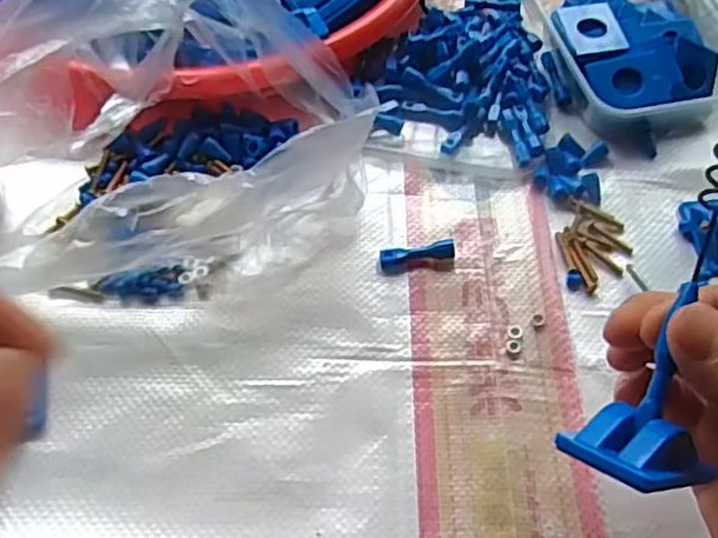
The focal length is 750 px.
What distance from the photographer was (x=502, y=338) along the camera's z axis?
0.34 meters

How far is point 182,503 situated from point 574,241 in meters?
0.22

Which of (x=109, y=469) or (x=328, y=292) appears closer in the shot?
(x=109, y=469)

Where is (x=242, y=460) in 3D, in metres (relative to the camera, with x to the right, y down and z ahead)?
(-0.047, 0.079, 0.314)

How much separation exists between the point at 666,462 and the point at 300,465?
0.504 ft

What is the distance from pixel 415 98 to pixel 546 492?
0.23 m

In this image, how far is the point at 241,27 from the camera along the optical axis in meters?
0.38

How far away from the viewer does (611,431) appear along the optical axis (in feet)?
0.72

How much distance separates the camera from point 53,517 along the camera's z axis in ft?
0.97

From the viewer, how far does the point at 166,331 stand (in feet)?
1.15

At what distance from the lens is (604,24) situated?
16.70 inches

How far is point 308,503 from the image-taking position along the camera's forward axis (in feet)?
1.00

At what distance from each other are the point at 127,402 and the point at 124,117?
0.13 metres

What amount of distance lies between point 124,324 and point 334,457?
0.12 meters

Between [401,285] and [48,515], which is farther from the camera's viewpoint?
[401,285]

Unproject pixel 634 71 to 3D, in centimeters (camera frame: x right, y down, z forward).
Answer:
(15.6, -11.2, 40.9)

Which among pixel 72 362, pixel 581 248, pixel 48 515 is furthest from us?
pixel 581 248

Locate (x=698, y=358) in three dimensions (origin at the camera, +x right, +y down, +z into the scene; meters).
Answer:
(0.099, 0.026, 0.212)

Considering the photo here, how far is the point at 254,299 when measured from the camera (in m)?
0.36

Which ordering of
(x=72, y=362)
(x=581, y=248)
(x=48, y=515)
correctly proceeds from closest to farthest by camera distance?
(x=48, y=515) < (x=72, y=362) < (x=581, y=248)

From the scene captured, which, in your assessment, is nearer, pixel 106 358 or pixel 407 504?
pixel 407 504

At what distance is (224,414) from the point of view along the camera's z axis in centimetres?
32.6

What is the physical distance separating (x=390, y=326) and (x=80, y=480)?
14.4cm
